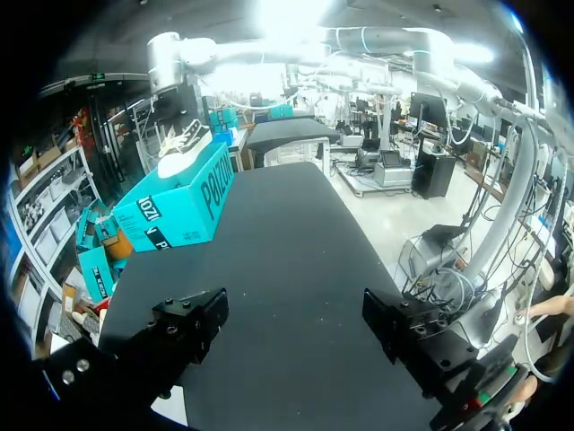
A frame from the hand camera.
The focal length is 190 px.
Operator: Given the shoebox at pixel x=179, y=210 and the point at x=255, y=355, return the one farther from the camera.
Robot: The shoebox at pixel x=179, y=210 is further.
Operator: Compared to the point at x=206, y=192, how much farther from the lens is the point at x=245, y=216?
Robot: By about 2.9in.
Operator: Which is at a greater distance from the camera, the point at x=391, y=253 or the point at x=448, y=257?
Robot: The more distant is the point at x=391, y=253.
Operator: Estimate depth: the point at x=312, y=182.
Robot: It's about 25.3in away.
